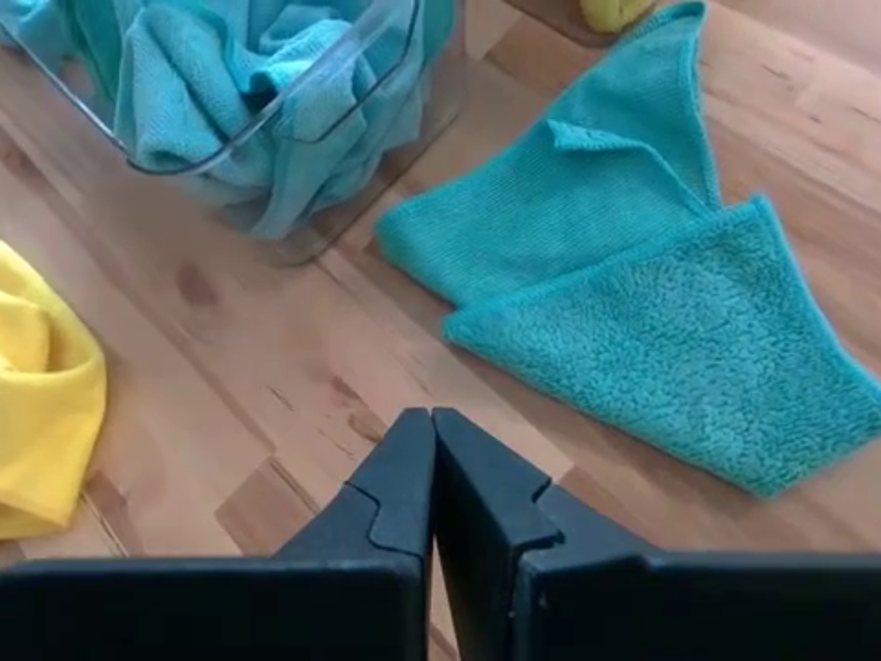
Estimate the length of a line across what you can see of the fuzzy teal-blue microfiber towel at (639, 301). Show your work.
Actual size ≈ 17.7 cm
Endpoints: (539, 120), (743, 488)
Size in pixels = √((743 - 539)² + (488 - 120)²) = 421 px
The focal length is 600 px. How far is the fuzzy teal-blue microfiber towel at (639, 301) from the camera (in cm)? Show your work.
Depth = focal length · actual size / size in pixels = 600 · 17.7 / 421 = 25.2 cm
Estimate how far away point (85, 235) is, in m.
0.359
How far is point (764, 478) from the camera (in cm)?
22.0
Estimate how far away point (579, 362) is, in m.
0.248
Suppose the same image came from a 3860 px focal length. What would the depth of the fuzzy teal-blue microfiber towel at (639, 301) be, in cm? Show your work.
Depth = focal length · actual size / size in pixels = 3860 · 17.7 / 421 = 162.3 cm
